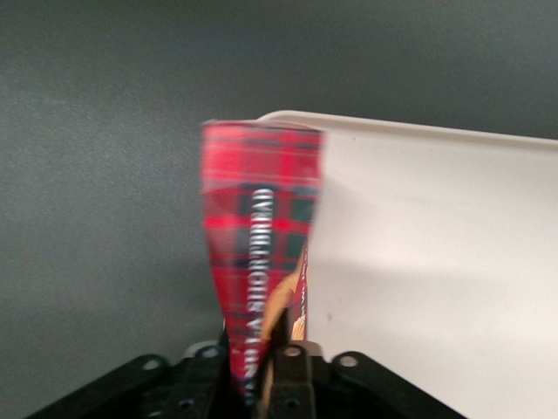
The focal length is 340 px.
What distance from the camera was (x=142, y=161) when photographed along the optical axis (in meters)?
0.188

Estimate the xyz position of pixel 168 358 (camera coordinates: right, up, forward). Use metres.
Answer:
(-0.064, -0.082, 0.191)

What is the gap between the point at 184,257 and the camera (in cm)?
19.1

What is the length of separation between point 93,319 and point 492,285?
24.3cm

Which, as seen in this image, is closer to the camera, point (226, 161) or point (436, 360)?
point (226, 161)

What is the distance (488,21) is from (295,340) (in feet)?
0.786

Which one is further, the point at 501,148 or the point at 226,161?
the point at 501,148

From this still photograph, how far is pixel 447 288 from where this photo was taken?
216 millimetres

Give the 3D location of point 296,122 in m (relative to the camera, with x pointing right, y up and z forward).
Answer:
(0.009, 0.055, 0.203)

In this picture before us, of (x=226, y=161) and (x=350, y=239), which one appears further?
(x=350, y=239)

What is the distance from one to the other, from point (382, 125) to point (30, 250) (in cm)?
21.1

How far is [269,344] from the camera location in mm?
109

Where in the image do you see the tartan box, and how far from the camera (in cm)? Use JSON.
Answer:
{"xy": [259, 236], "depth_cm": 9.8}

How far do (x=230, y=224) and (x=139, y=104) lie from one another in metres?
0.129

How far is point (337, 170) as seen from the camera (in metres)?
0.206

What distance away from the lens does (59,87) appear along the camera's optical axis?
18.3cm

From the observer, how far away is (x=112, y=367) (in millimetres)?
186

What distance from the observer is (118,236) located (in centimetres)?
18.6
